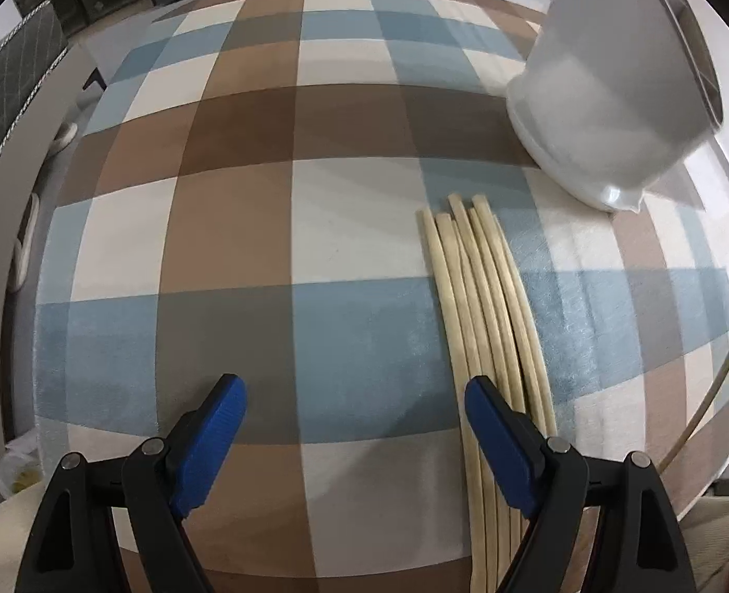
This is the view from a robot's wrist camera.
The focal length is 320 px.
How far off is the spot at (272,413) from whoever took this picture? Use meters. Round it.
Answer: 0.12m
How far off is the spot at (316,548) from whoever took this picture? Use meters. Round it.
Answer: 0.10m
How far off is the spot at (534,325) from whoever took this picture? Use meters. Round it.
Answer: 0.13m
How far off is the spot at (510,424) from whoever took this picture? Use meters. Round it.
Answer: 0.08m
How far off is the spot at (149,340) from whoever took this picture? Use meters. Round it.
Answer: 0.12m
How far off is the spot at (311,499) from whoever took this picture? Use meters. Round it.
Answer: 0.11m
